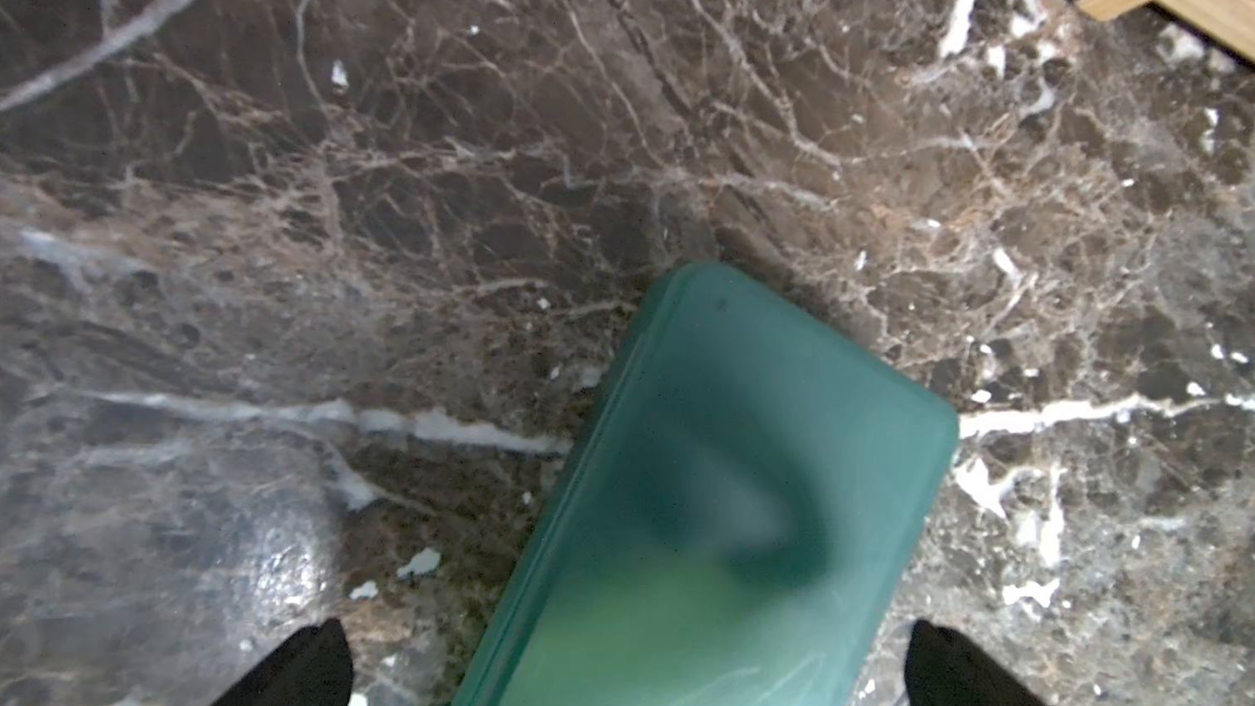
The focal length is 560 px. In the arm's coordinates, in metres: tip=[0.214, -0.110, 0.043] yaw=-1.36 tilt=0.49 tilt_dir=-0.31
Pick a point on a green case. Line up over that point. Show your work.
Green case: at (671, 654)
Where the gripper would land: (631, 633)
Offset right in the image ≈ 0.007 m
Offset up in the image ≈ -0.005 m
Image right, in the arm's axes = (cos(yaw), sin(yaw)) = (cos(-1.36), sin(-1.36)) = (0.209, -0.978)
Image up, in the arm's axes = (-sin(yaw), cos(yaw)) = (0.978, 0.209)
Move = offset right * image right + offset up * image up = 0.007 * (0.209, -0.978) + (-0.005) * (0.978, 0.209) = (-0.003, -0.008) m
Target = tip + move = (0.214, -0.110) + (-0.003, -0.008) = (0.211, -0.118) m
Distance to move = sqrt((-0.003)^2 + (-0.008)^2) = 0.009 m
Lined up before the move (within 0.02 m)? 0.009 < 0.02, so yes
